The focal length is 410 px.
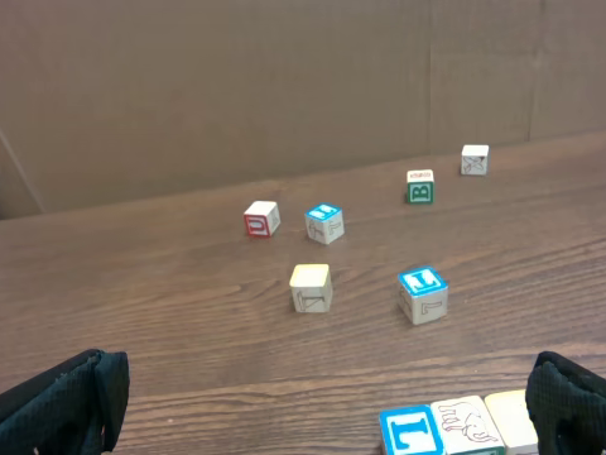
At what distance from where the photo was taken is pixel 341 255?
414 mm

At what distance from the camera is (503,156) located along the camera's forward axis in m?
0.55

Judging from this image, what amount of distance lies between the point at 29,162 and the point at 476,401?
0.69 metres

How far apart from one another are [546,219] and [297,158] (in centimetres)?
33.9

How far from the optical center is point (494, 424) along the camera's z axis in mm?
211

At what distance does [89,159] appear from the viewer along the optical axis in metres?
0.62

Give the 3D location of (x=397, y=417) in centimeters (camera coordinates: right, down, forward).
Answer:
(5.2, 10.6, 22.6)

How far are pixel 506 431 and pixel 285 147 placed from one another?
473 mm

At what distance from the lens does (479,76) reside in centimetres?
54.5

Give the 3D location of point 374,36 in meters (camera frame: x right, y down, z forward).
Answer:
(0.091, -0.245, 0.522)

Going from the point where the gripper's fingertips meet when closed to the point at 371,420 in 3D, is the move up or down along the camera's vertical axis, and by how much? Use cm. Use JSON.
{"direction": "down", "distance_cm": 8.7}

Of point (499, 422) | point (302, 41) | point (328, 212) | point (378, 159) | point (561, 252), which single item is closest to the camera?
point (499, 422)

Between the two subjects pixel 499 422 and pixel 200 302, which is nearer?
pixel 499 422

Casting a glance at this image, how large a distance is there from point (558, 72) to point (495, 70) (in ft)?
0.29

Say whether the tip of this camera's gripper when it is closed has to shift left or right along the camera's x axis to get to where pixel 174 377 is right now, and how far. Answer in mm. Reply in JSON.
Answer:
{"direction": "left", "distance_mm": 99}

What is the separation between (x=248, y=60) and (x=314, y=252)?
0.933 feet

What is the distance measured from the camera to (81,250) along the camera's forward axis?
20.30 inches

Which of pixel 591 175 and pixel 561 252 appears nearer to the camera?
pixel 561 252

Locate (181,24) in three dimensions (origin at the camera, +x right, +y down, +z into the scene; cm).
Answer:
(-15.5, -25.8, 52.3)

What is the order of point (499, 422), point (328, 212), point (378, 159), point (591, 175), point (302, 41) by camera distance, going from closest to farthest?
point (499, 422) → point (328, 212) → point (591, 175) → point (302, 41) → point (378, 159)

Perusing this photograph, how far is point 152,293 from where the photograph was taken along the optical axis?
412 millimetres

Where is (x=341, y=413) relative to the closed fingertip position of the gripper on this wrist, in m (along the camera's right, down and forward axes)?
(0.024, 0.087, 0.169)

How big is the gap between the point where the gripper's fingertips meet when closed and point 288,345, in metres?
0.23

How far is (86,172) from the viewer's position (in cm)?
63.6

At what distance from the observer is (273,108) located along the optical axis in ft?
1.88

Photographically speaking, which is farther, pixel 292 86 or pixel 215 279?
pixel 292 86

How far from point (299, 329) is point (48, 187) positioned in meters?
0.53
